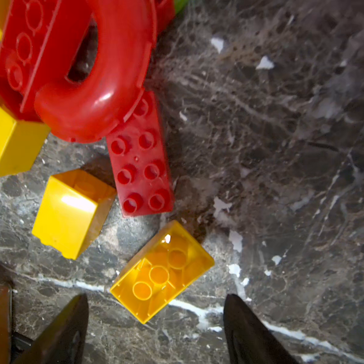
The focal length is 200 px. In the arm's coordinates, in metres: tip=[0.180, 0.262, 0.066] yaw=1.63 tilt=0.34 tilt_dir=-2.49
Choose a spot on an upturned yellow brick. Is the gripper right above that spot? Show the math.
Upturned yellow brick: pixel (161, 272)
Going straight down, the gripper lands at: (162, 266)
Gap right in the image: about 0.000 m
Gap up in the image: about -0.005 m
Image right, in the arm's axes = (cos(yaw), sin(yaw)) = (cos(1.63), sin(1.63)) = (-0.059, 0.998)
Image up, in the arm's axes = (-sin(yaw), cos(yaw)) = (-0.998, -0.059)
Move = gap right * image right + gap up * image up = 0.000 * (-0.059, 0.998) + (-0.005) * (-0.998, -0.059) = (0.005, 0.000) m
New position = tip + move = (0.180, 0.262) + (0.005, 0.000) = (0.185, 0.262) m
Length of the move = sqrt(0.005^2 + 0.000^2) = 0.005 m
Lined up (within 0.02 m)? 0.005 < 0.02, so yes
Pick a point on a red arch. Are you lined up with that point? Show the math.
Red arch: pixel (98, 79)
Going straight down, the gripper lands at: (162, 266)
Gap right in the image: about -0.029 m
Gap up in the image: about 0.097 m
Image right, in the arm's axes = (cos(yaw), sin(yaw)) = (cos(1.63), sin(1.63)) = (-0.059, 0.998)
Image up, in the arm's axes = (-sin(yaw), cos(yaw)) = (-0.998, -0.059)
Move = gap right * image right + gap up * image up = -0.029 * (-0.059, 0.998) + 0.097 * (-0.998, -0.059) = (-0.095, -0.035) m
New position = tip + move = (0.180, 0.262) + (-0.095, -0.035) = (0.085, 0.227) m
Length of the move = sqrt((-0.095)^2 + (-0.035)^2) = 0.101 m
Lined up (within 0.02 m)? 0.101 >= 0.02, so no
